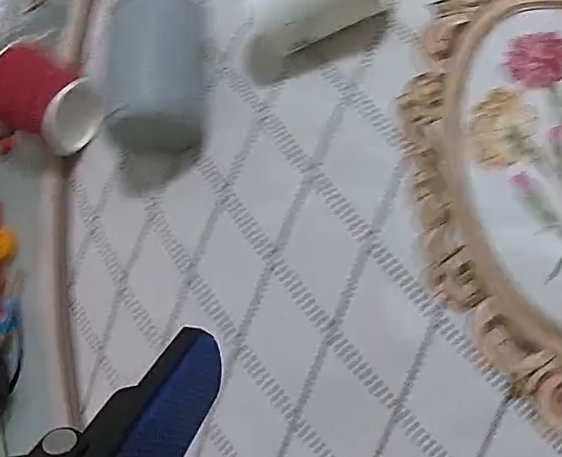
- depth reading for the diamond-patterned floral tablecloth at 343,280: 13in.
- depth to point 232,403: 13in.
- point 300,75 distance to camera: 14in.
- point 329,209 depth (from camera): 13in.
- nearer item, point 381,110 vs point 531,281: Point 531,281.
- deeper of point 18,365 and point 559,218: Point 18,365.
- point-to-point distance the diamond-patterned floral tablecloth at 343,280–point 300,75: 6in.
